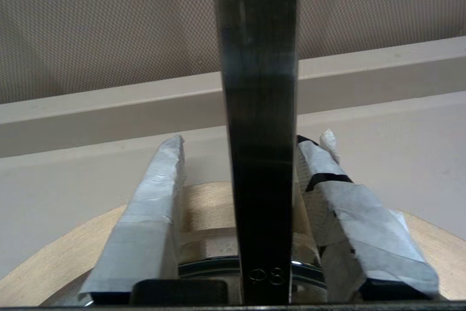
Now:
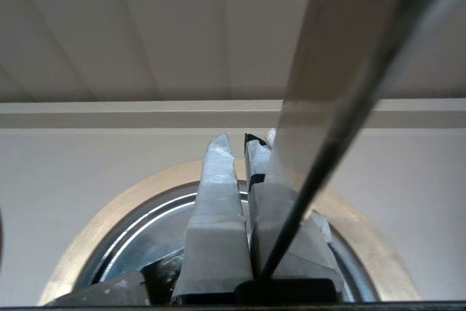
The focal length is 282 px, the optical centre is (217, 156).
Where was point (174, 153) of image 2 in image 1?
[116, 182]
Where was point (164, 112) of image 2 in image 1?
[85, 105]
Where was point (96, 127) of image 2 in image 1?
out of view
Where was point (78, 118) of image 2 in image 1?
out of view
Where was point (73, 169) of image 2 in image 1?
out of view
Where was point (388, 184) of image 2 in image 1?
out of view
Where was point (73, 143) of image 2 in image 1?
out of view
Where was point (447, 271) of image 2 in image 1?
out of view
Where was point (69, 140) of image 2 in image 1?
out of view
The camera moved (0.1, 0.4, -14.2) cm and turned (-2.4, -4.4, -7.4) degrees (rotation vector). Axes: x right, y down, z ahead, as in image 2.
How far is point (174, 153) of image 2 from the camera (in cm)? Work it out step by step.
In image 1: (116, 182)
Lens distortion: small
With the camera's turn undone = (116, 182) rotated by (2.4, 4.4, 7.4) degrees = (138, 158)
Shift in x = 138 - 174 = -36 px
Pixels from centre = 138 - 217 = -79 px
Depth = (focal length * move right - pixels from centre * move ahead) / shift = (282 * 0.1 - (-79) * (-14.2)) / (-36) = (28.2 - 1121.8) / (-36) = -1093.6 / (-36) = 30.4 cm
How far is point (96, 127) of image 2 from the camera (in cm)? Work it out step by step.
In image 1: out of view, so can't triangulate
Depth by eye ≈ 31.5 cm
